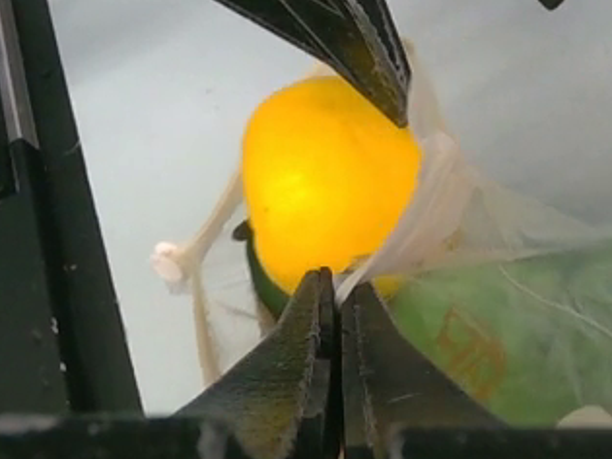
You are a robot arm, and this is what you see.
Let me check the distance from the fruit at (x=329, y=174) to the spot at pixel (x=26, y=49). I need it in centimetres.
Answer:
That's roughly 44.5 cm.
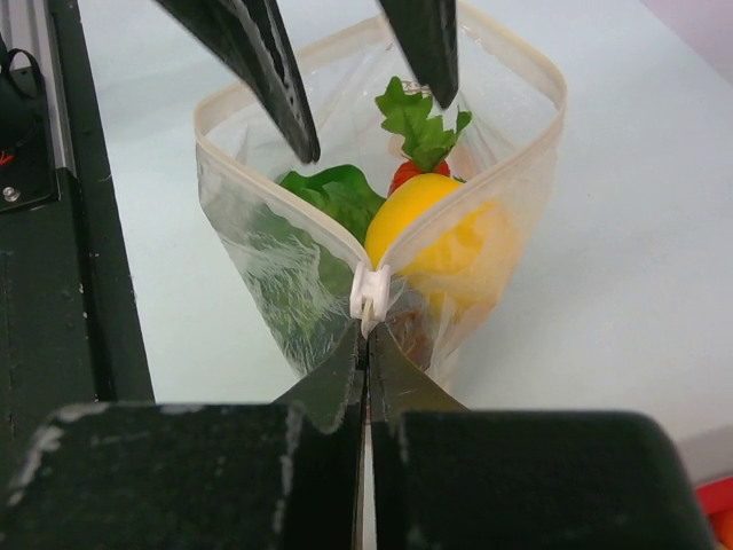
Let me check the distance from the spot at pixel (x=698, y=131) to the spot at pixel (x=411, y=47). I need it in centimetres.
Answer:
That's roughly 51.6 cm.
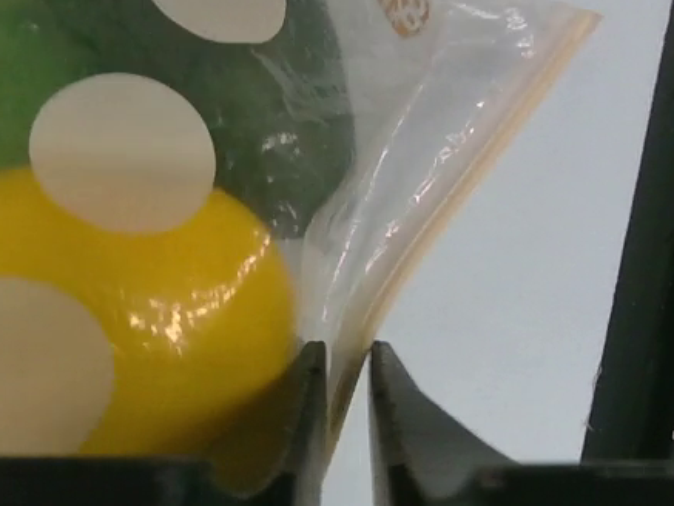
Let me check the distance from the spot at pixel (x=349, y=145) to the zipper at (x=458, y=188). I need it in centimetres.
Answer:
That's roughly 4.3 cm.
